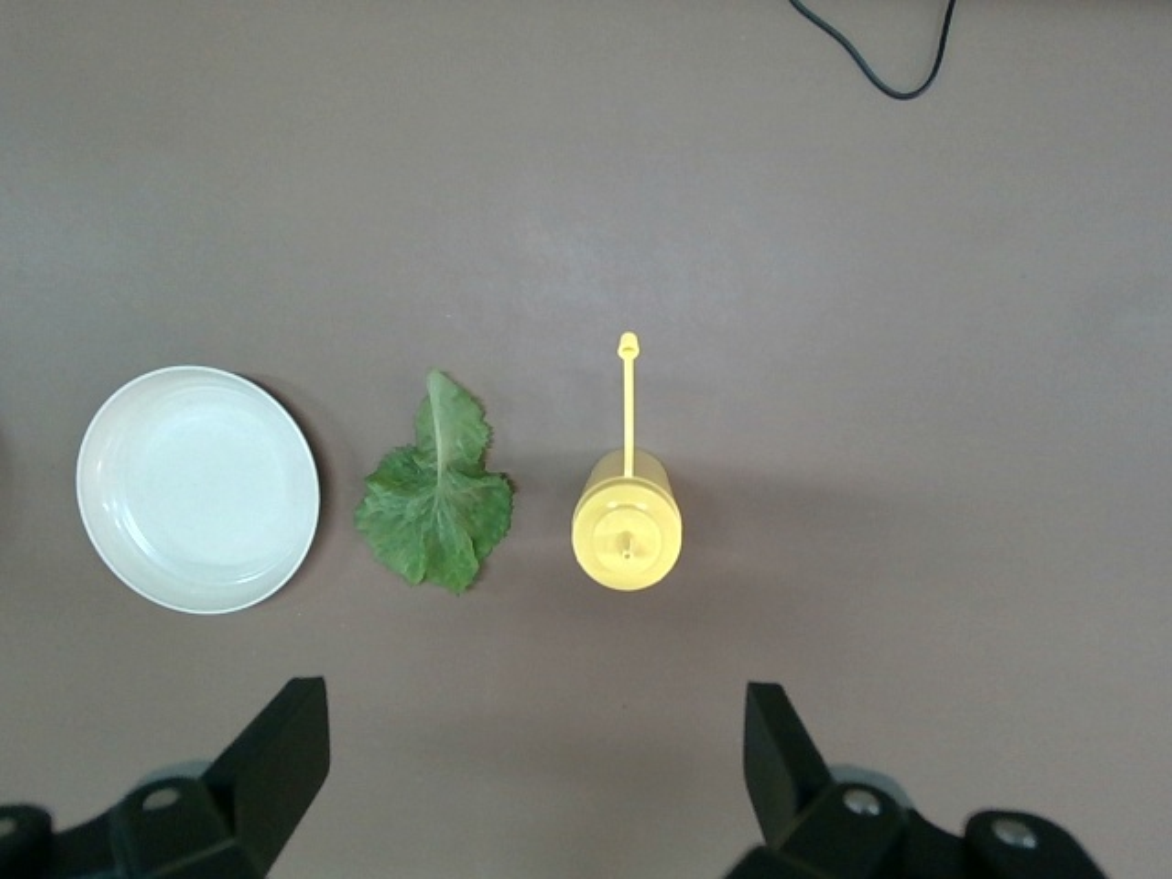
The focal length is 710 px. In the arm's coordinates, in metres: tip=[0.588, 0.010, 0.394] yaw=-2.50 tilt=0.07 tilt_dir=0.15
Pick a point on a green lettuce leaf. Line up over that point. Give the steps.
Green lettuce leaf: at (433, 513)
Where the gripper would land: (594, 516)
Gap right in the picture ≈ -0.134 m
Gap up in the picture ≈ -0.025 m
Picture right, in the arm's axes = (cos(yaw), sin(yaw)) = (cos(-2.50), sin(-2.50)) = (-0.801, -0.598)
Picture up, in the arm's axes = (-sin(yaw), cos(yaw)) = (0.598, -0.801)
Move = gap right × picture right + gap up × picture up = -0.134 × (-0.801, -0.598) + (-0.025) × (0.598, -0.801) = (0.092, 0.100) m
New position = tip + move = (0.588, 0.010) + (0.092, 0.100) = (0.680, 0.110) m
Length of the move = √(0.092² + 0.100²) = 0.136 m
Lined up before the move (within 0.02 m)? 0.136 ≥ 0.02, so no
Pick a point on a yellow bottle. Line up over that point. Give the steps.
Yellow bottle: at (629, 526)
Where the gripper would land: (594, 516)
Gap right in the picture ≈ 0.019 m
Gap up in the picture ≈ -0.004 m
Picture right, in the arm's axes = (cos(yaw), sin(yaw)) = (cos(-2.50), sin(-2.50)) = (-0.801, -0.598)
Picture up, in the arm's axes = (-sin(yaw), cos(yaw)) = (0.598, -0.801)
Move = gap right × picture right + gap up × picture up = 0.019 × (-0.801, -0.598) + (-0.004) × (0.598, -0.801) = (-0.018, -0.008) m
New position = tip + move = (0.588, 0.010) + (-0.018, -0.008) = (0.570, 0.002) m
Length of the move = √((-0.018)² + (-0.008)²) = 0.01970 m
Lined up before the move (within 0.02 m)? 0.01970 < 0.02, so yes
